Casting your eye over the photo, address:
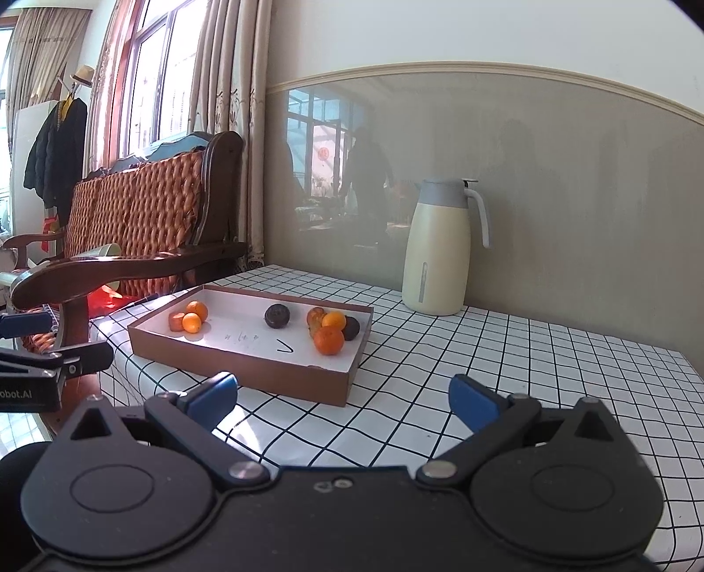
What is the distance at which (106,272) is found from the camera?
55.6 cm

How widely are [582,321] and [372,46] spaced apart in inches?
33.50

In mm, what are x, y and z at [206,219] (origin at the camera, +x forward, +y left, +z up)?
(838, 383, 221)

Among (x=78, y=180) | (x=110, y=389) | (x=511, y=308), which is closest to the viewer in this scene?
(x=110, y=389)

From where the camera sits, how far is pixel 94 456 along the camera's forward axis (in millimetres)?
48

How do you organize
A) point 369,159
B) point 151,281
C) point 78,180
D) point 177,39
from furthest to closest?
point 78,180 > point 177,39 > point 151,281 > point 369,159

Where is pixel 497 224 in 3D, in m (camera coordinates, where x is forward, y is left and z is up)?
(0.647, -0.334, 0.162)

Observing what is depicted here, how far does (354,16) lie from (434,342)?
34.78 inches

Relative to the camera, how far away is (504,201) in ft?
2.062

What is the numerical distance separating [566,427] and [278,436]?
11.40 inches

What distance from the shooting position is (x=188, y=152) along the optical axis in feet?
2.933

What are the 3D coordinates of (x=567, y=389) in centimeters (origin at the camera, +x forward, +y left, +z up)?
(37.9, -32.0, -12.9)

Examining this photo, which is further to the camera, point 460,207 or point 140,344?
point 460,207

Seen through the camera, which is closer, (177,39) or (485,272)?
(485,272)

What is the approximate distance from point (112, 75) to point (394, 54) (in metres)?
1.962

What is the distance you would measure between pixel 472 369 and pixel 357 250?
482 millimetres

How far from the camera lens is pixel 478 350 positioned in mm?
500

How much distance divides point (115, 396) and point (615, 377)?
0.861 meters

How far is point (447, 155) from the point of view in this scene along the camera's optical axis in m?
0.664

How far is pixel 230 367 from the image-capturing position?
14.71 inches

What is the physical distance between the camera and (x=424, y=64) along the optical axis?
0.618 meters

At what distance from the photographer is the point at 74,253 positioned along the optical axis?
1.391 meters

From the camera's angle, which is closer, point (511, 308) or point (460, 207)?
point (460, 207)
